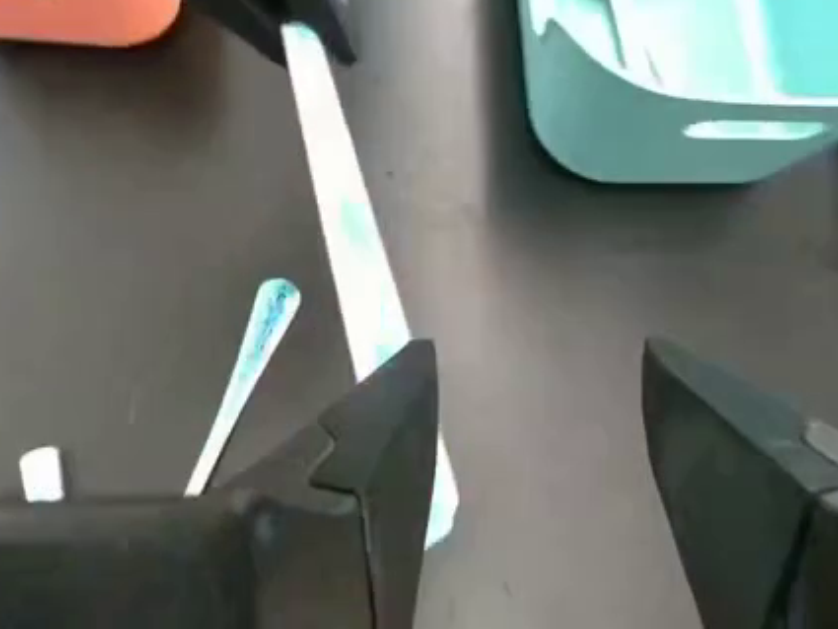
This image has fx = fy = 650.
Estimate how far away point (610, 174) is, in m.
0.336
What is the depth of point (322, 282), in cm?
32.8
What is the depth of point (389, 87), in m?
0.366
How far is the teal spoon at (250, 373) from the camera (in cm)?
30.6
